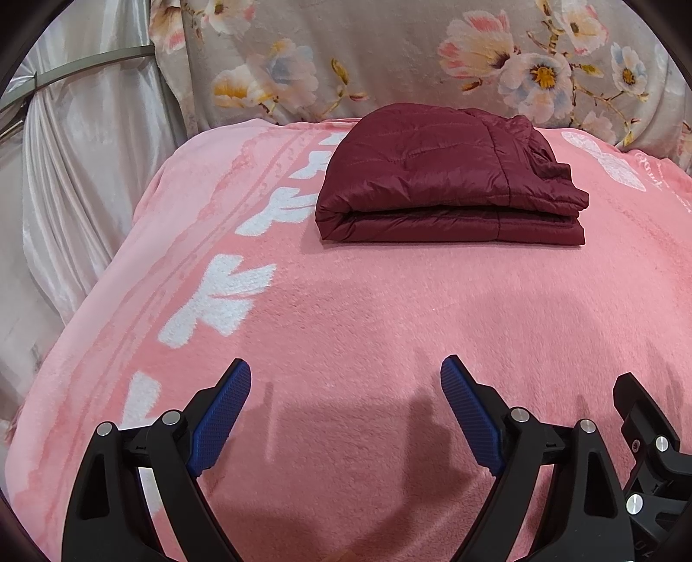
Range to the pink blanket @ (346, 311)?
17.7 cm
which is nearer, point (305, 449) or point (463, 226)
Point (305, 449)
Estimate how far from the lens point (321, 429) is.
12.3 cm
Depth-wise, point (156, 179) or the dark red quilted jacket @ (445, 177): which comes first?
The dark red quilted jacket @ (445, 177)
